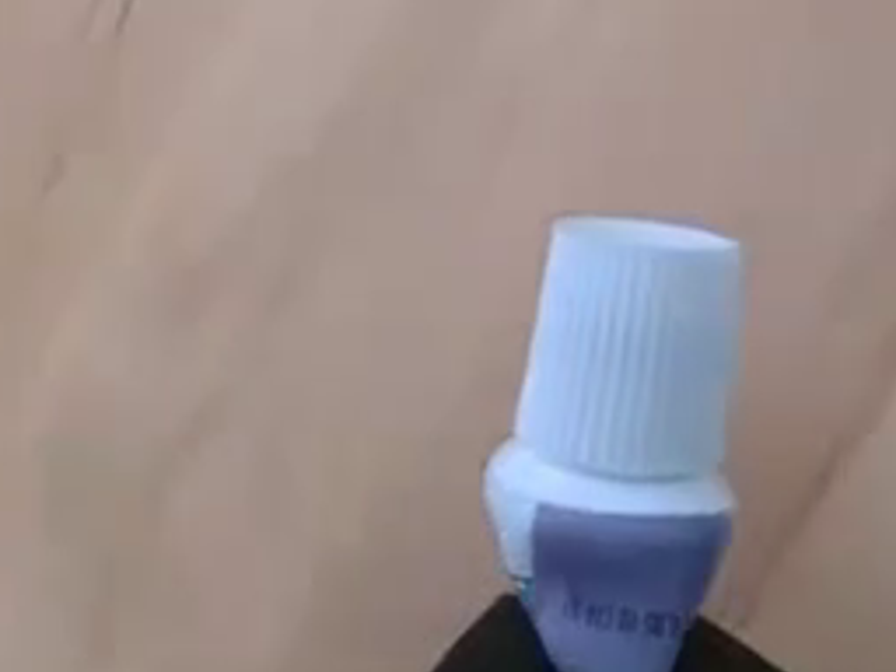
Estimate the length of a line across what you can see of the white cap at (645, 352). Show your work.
Physical size ~ 1.6 cm
Edge pixels: (534, 331), (737, 370)
Size in the image = sqrt((737 - 534)**2 + (370 - 331)**2) = 207 px
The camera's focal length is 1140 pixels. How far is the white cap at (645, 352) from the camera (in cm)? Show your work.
Distance from the camera = focal length * physical size / size in the image = 1140 * 1.6 / 207 = 8.8 cm
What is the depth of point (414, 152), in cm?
13.3
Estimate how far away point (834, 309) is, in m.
0.124
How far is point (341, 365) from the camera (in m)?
0.134
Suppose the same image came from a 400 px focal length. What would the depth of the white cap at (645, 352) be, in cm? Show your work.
Distance from the camera = focal length * physical size / size in the image = 400 * 1.6 / 207 = 3.1 cm
